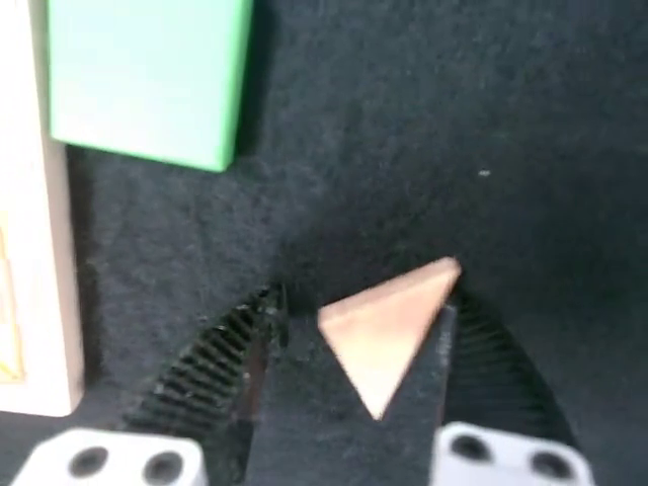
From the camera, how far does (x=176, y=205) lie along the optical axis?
10.7 cm

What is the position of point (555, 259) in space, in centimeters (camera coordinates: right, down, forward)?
(5.6, 0.6, 10.9)

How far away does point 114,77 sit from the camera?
0.089 meters

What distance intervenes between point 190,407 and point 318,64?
72 millimetres

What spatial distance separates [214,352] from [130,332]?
0.116 ft

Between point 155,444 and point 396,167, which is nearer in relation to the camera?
point 155,444

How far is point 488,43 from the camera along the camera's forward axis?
0.090 meters

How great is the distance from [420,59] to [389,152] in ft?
0.064

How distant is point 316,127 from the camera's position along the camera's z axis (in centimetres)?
9.8

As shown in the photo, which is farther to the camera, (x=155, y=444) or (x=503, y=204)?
(x=503, y=204)

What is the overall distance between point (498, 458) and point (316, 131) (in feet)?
0.229

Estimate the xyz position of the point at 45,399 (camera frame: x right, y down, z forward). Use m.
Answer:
(-0.073, 0.044, 0.123)

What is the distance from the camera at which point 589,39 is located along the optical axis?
0.089m

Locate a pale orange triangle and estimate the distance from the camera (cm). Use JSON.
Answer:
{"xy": [390, 329], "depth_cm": 11.2}

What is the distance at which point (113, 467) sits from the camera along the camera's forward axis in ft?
0.235

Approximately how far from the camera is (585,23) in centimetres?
8.8

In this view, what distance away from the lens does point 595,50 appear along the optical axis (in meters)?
0.090

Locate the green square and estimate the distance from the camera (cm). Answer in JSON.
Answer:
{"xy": [147, 76], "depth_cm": 8.9}
